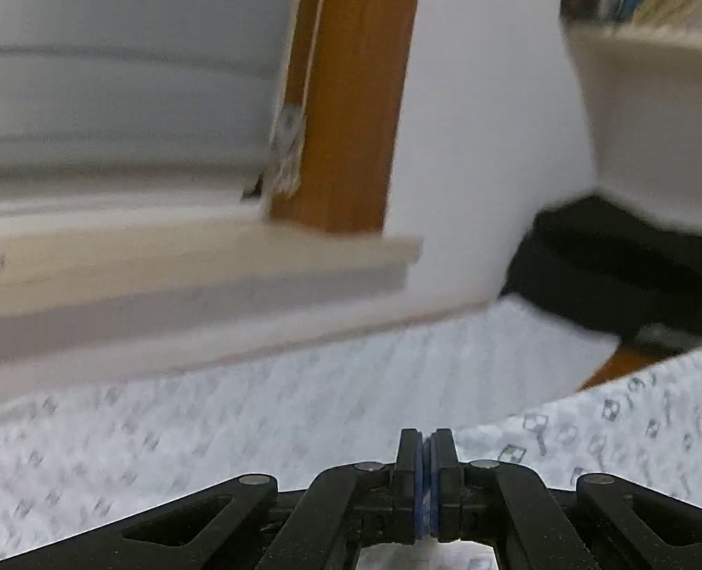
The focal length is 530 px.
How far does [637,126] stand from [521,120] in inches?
13.77

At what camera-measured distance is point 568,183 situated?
2.795 feet

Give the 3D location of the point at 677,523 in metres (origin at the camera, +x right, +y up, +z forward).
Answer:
(0.050, -0.038, 0.065)

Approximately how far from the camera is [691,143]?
80.4 centimetres

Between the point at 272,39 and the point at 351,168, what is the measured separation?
6.63 inches

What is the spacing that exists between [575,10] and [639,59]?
173mm

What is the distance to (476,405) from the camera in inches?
17.76

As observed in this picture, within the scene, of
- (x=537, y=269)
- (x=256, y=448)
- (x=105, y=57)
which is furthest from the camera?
(x=537, y=269)

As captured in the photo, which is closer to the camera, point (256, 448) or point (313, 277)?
point (256, 448)

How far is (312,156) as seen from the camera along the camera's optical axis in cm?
53.5

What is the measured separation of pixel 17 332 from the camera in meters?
0.35

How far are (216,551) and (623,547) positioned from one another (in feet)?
0.19

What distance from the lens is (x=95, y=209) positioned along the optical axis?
0.46 metres

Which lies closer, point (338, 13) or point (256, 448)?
point (256, 448)

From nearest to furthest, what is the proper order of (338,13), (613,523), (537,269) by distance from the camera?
(613,523) → (338,13) → (537,269)

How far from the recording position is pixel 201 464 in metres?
0.32

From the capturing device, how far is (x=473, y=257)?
722mm

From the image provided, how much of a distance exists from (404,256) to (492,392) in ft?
0.59

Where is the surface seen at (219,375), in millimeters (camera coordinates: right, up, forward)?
(-114, -76, 442)

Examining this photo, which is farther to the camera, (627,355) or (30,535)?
(627,355)

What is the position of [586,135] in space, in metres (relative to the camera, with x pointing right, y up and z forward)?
(0.411, 0.273, 0.853)

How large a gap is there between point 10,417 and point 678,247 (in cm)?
77.1

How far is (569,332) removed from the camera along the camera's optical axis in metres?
0.67
